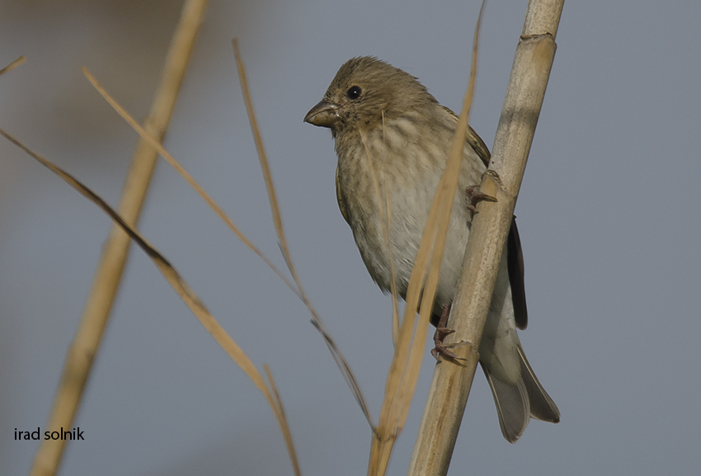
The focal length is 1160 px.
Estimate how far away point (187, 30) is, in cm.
19.7
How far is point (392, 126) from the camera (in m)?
0.373
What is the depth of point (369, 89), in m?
0.397
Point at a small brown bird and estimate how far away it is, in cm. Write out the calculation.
Position in the image: (406, 182)
Opposite edges: (344, 67), (545, 420)
Apparent span = √((545 − 344)² + (420 − 67)²) = 406 px
Physical span ≈ 13.2 cm
Distance from the camera = focal length × physical span / apparent span = 1160 × 13.2 / 406 = 37.7 cm
